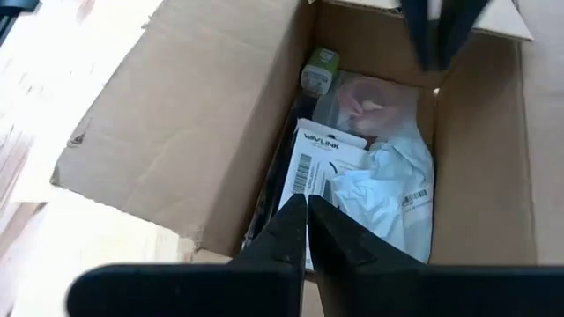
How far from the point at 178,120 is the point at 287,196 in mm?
116

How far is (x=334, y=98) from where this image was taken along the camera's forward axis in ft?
1.07

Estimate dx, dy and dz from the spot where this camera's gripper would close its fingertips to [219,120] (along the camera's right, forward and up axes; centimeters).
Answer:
(-4.7, 5.8, 4.1)

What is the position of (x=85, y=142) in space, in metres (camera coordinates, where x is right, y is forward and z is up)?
(-0.102, 0.147, 0.009)

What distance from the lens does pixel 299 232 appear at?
7.3 cm

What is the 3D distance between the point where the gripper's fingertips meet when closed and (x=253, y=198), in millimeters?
150

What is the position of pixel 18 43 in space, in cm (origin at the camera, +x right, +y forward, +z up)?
(-34.0, 36.6, 15.0)

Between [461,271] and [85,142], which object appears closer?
[461,271]

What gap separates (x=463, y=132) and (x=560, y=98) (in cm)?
8.1

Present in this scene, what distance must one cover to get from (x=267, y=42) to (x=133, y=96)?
9.2cm

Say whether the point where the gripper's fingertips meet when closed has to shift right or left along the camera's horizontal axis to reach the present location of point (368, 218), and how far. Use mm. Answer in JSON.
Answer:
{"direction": "right", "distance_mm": 60}

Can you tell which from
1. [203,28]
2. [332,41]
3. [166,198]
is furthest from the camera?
[332,41]

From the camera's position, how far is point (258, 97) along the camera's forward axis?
17.8 cm

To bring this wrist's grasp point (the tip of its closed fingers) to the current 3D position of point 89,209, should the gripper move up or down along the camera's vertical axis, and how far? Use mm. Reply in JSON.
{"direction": "down", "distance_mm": 31}

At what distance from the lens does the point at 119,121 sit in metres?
0.15

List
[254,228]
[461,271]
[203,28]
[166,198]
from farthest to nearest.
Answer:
1. [254,228]
2. [203,28]
3. [166,198]
4. [461,271]

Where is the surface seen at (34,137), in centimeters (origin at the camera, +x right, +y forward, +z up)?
(-27.3, 31.3, 2.4)

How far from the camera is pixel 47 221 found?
0.905 feet

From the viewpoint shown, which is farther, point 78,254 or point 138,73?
point 78,254

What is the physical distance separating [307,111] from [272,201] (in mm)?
112

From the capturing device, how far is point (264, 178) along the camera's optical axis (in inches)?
10.89

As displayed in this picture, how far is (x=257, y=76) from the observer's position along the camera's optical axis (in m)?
0.18

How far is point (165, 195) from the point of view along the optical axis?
14.6 cm

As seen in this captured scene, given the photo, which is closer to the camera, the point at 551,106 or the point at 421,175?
the point at 551,106

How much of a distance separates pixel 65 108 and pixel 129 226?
17.1 centimetres

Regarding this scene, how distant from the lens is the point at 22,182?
291 millimetres
